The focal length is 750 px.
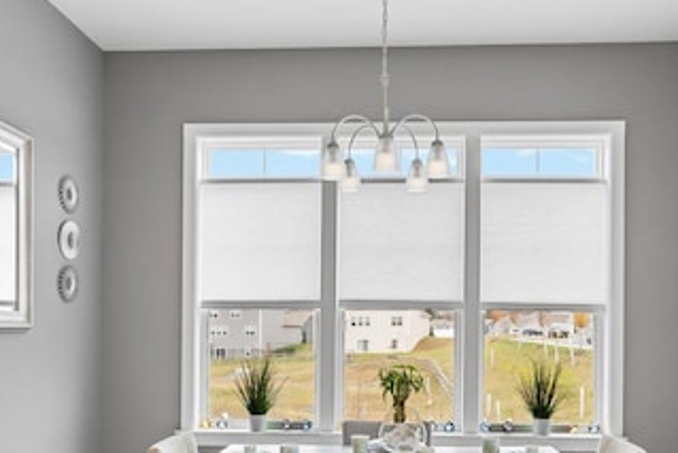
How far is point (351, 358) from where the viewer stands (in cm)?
485

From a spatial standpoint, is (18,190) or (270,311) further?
(270,311)

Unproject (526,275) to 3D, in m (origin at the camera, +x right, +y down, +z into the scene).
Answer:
(1.21, 0.32, 4.75)

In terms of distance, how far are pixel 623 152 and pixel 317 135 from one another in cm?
196

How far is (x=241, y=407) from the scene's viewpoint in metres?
4.88

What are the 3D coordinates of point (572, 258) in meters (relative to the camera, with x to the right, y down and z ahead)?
(1.51, 0.21, 4.73)

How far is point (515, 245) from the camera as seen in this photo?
188 inches

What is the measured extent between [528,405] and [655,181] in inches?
64.1

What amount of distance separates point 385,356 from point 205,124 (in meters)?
1.93

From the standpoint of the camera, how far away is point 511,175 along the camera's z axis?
4.83m

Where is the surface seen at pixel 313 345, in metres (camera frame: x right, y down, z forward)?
(-0.16, 0.79, 4.87)

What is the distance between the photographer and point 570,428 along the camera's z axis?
15.2ft

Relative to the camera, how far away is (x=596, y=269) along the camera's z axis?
4712 mm

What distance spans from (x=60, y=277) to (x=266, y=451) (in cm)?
182

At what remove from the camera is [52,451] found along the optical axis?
4.23 meters

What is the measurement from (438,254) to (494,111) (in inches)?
38.5

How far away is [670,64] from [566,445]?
8.18 ft

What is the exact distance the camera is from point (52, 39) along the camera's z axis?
4418mm

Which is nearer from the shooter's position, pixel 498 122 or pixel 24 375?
pixel 24 375

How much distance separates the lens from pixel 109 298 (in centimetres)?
497
